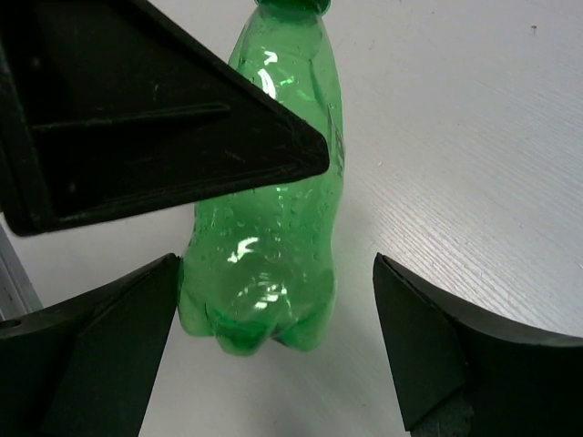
measured fingertip distance to the bottle - 3.6 centimetres
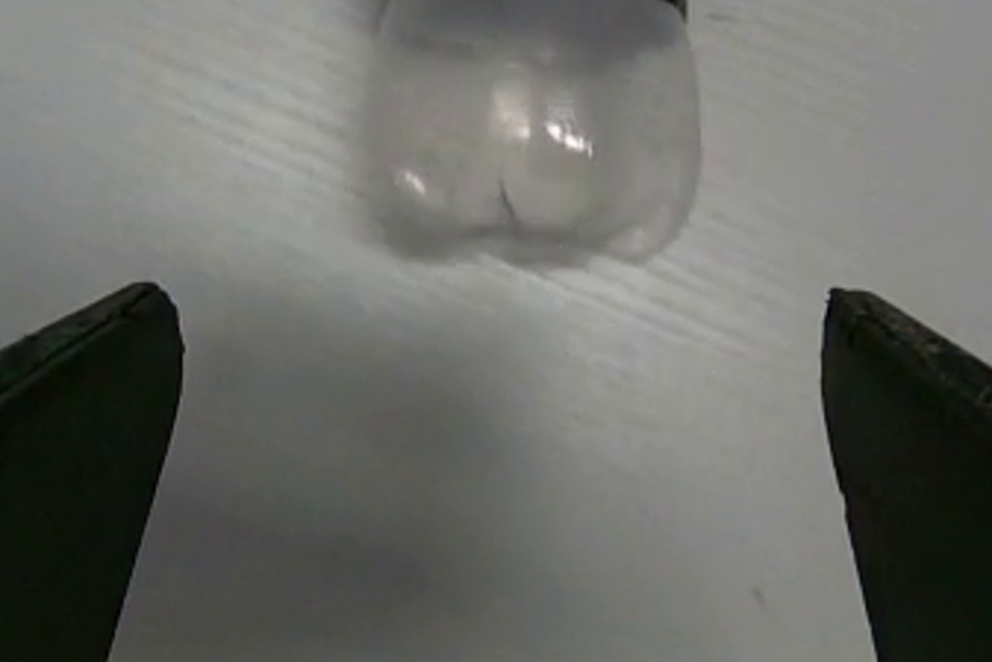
measured fingertip distance to the bottle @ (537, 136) - 5.8 centimetres
